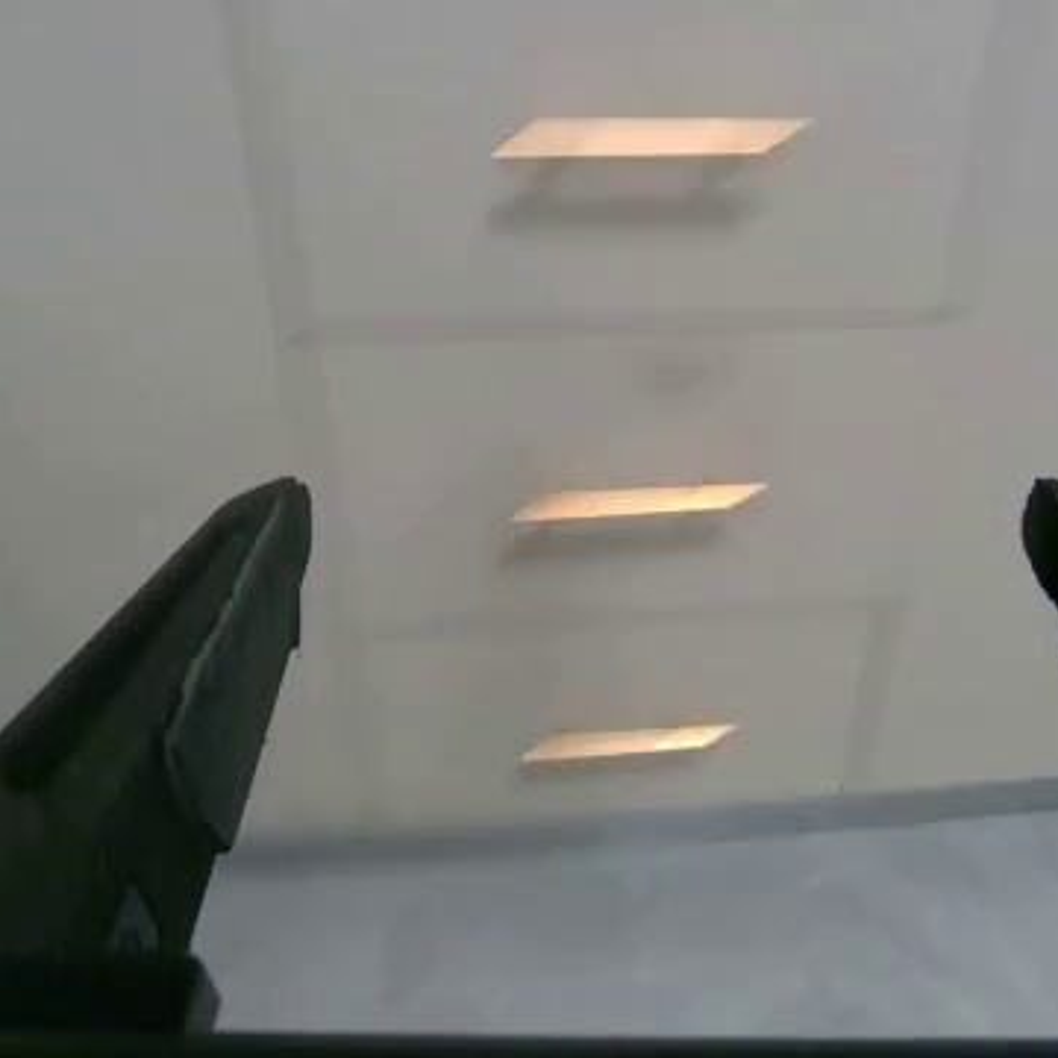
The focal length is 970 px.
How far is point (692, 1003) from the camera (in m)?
0.749
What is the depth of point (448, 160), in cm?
49.4
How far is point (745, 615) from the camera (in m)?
0.678
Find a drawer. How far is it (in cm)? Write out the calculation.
Pixel: (454, 236)
Endpoints: (283, 167), (962, 167)
Size in pixels = 962 − 283 = 679 px
Actual size ≈ 36.2 cm
Depth = focal length × actual size ÷ size in pixels = 970 × 36.2 ÷ 679 = 51.7 cm
